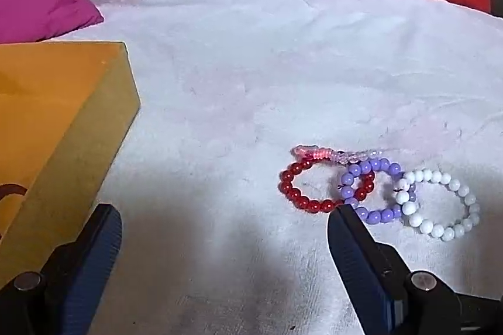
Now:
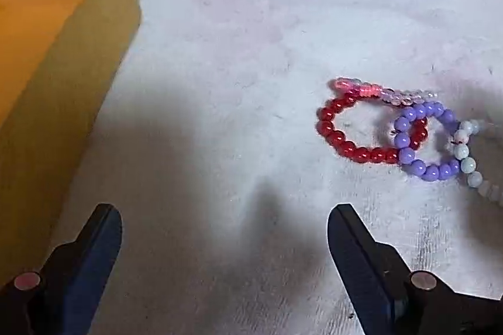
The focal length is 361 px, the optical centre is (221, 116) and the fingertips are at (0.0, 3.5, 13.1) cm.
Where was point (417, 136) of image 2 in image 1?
[365, 189]
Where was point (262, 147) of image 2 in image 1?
[231, 204]
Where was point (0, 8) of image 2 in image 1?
[26, 92]
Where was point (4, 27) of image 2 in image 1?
[29, 108]
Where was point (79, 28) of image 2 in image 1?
[90, 112]
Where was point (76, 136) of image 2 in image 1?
[87, 195]
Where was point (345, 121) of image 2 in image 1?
[304, 181]
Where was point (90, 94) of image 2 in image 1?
[98, 164]
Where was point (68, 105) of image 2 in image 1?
[81, 172]
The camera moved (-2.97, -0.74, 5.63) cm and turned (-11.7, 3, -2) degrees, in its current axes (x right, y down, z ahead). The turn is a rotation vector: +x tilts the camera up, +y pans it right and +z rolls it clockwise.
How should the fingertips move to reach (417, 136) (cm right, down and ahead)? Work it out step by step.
In image 1: (365, 189)
Lens distortion: too large to triangulate
Estimated depth ≈ 19.2 cm
Right of the camera ≈ 11.7 cm
Down from the camera ≈ 1.2 cm
From the fingertips = (right, down, depth) - fingertips = (11.7, 1.2, 19.2) - (0.0, 3.5, 13.1) = (11.7, -2.3, 6.1) cm
Between the fingers? no
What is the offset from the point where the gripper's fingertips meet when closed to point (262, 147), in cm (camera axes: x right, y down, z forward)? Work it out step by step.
In image 1: (231, 204)
Lens distortion: small
Corrected for the turn = (231, 204) rotated by (11.7, -3, 2) degrees = (210, 129)
Parallax in x = 210 - 262 = -52 px
Pixels from centre = 210 - 221 = -11 px
Depth = (focal length * move right - pixels from centre * move ahead) / parallax = (361 * (-2.97) - (-11) * 5.63) / (-52) = (-1072.17 - (-61.93)) / (-52) = -1010.24 / (-52) = 19.4 cm
Right of the camera = (x - centre x) * depth / focal length = (262 - 221) * 19.4 / 361 = 2.2 cm
Down from the camera = (y - centre y) * depth / focal length = (147 - 116) * 19.4 / 361 = 1.7 cm
From the fingertips = (right, down, depth) - fingertips = (2.2, 1.7, 19.4) - (0.0, 3.5, 13.1) = (2.2, -1.8, 6.3) cm
Between the fingers? no
